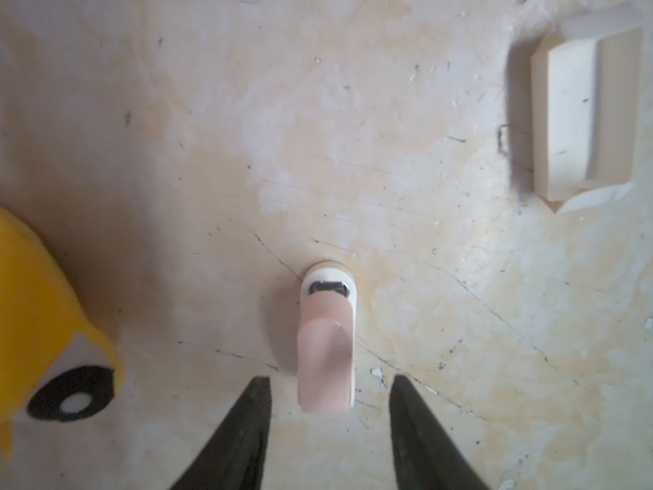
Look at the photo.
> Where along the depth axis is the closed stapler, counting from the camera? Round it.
11 cm
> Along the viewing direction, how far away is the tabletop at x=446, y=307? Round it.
15 cm
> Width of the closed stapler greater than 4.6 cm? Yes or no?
no
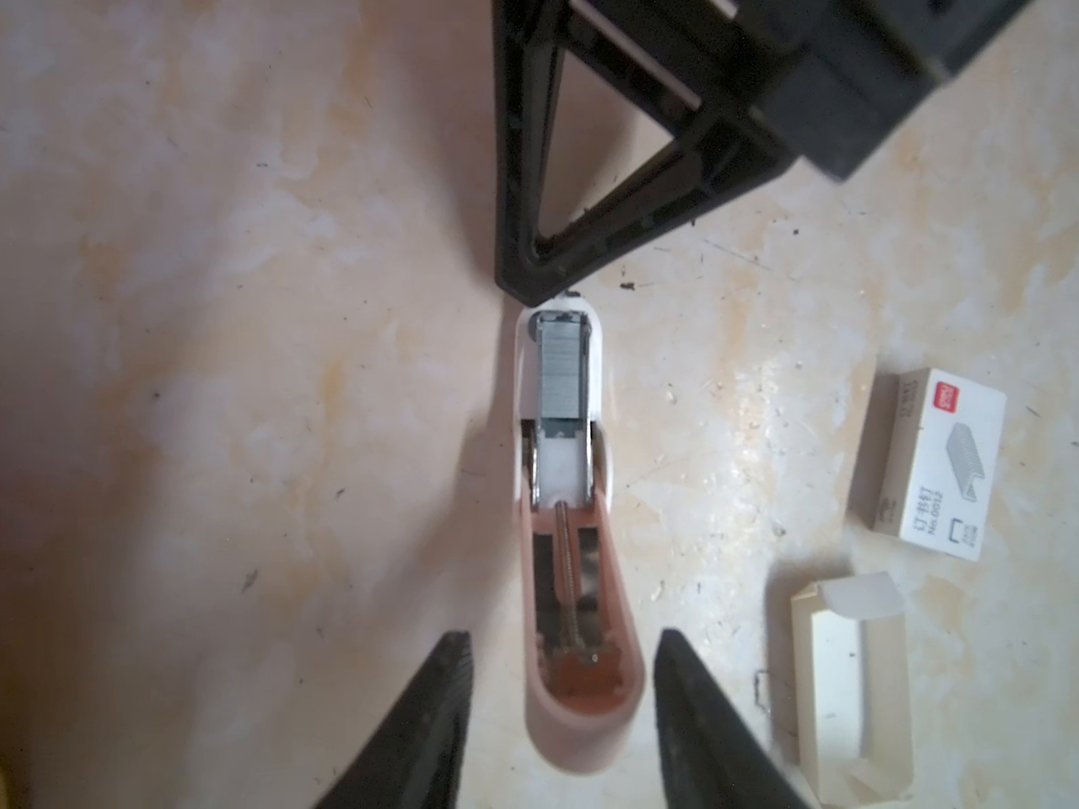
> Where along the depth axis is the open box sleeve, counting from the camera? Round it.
16 cm
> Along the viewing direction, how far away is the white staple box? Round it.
15 cm
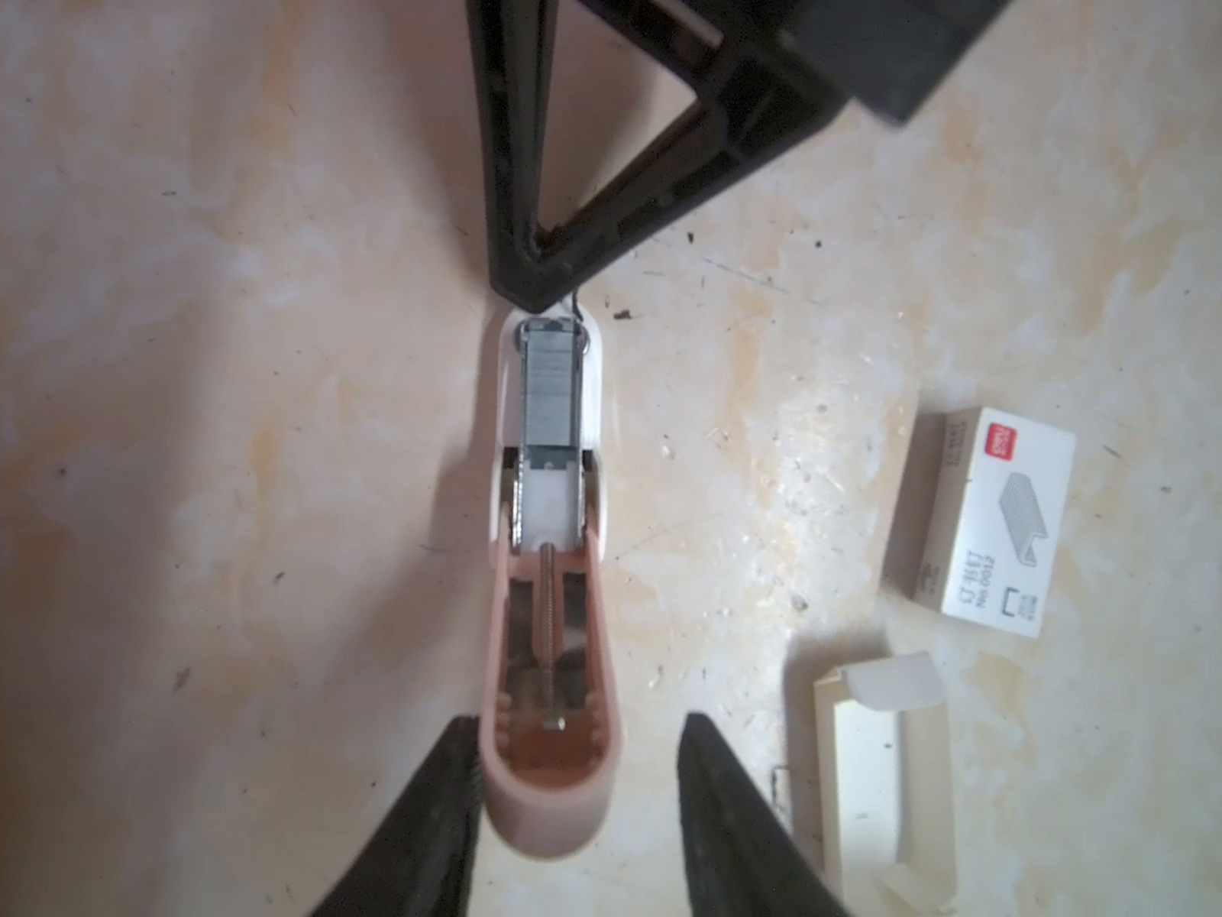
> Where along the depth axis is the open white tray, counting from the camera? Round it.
15 cm
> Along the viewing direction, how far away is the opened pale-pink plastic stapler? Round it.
11 cm
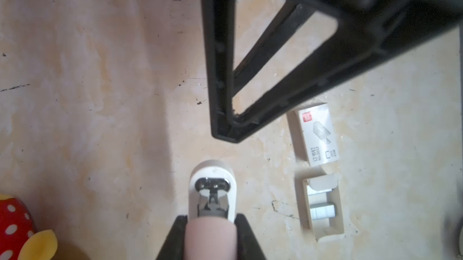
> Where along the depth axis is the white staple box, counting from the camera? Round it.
19 cm
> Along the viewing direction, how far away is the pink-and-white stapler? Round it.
10 cm
